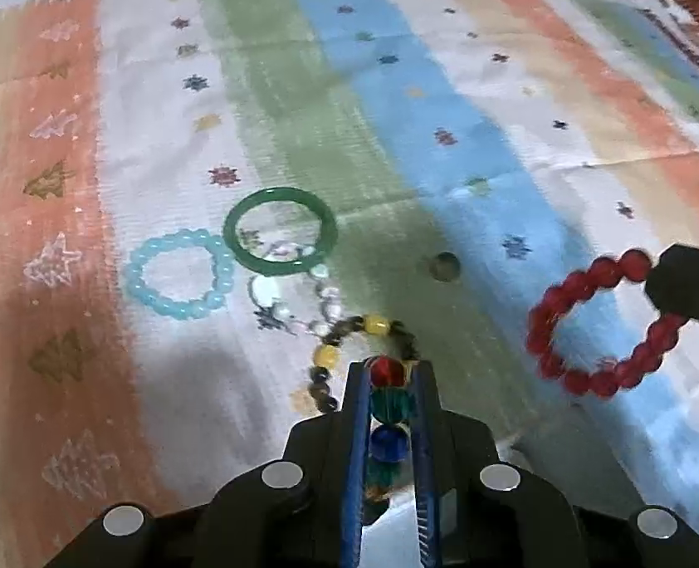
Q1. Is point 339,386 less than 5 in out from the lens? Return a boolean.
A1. False

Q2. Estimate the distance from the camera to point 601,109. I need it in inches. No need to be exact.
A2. 20

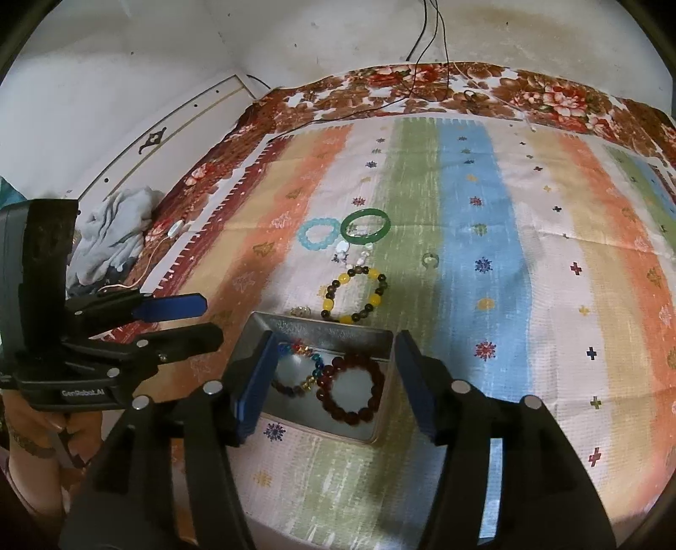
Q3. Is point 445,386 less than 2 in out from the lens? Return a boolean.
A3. False

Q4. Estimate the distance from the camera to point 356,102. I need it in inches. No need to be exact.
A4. 28

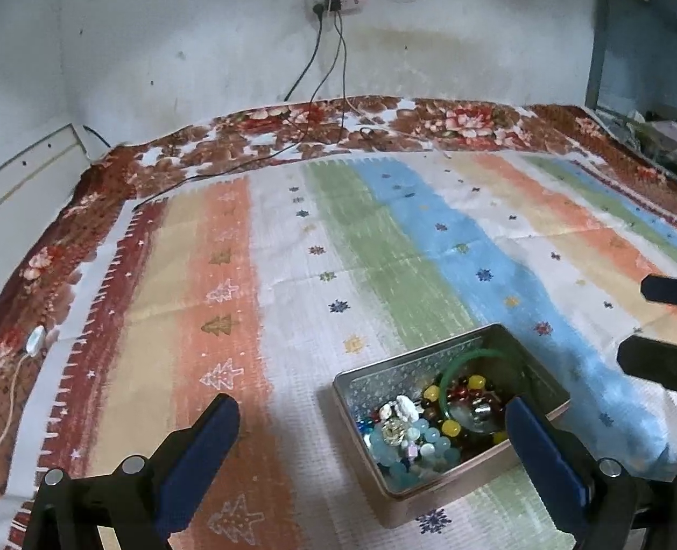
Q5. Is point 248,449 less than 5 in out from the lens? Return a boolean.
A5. False

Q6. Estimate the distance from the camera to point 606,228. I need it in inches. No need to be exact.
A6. 19

